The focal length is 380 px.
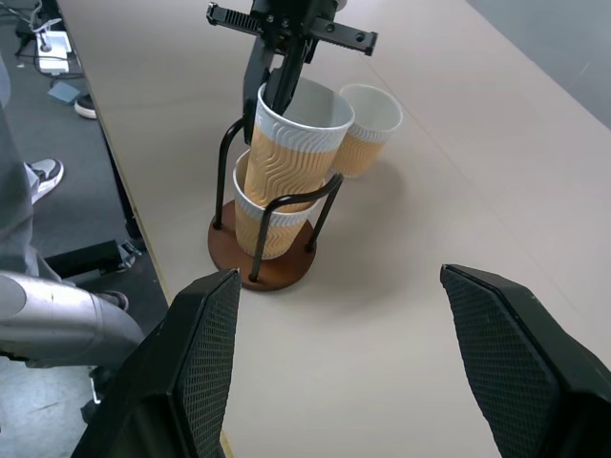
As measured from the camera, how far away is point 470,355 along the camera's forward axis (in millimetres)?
89

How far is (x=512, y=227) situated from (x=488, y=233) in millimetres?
42

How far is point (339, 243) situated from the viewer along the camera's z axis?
38.3 centimetres

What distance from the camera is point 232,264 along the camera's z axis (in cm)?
33.4

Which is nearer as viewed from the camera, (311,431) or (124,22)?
(311,431)

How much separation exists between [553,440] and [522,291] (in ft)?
0.091

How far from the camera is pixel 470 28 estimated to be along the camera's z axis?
2.473 ft

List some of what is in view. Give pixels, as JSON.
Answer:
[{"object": "wire cup holder", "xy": [278, 269]}]

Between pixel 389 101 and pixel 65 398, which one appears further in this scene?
pixel 65 398

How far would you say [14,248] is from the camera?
69.7 cm

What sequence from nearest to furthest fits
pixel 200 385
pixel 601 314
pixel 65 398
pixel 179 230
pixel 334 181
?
1. pixel 200 385
2. pixel 334 181
3. pixel 179 230
4. pixel 601 314
5. pixel 65 398

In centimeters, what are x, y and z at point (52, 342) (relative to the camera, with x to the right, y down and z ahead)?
(-26.5, 11.9, 39.7)

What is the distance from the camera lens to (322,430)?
28.7 centimetres

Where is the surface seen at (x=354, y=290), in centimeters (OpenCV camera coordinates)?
(5.3, 5.7, 36.0)

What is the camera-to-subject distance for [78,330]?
425 mm

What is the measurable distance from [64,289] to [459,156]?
1.735 ft

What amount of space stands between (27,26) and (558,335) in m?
1.980

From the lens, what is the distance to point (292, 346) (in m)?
0.317
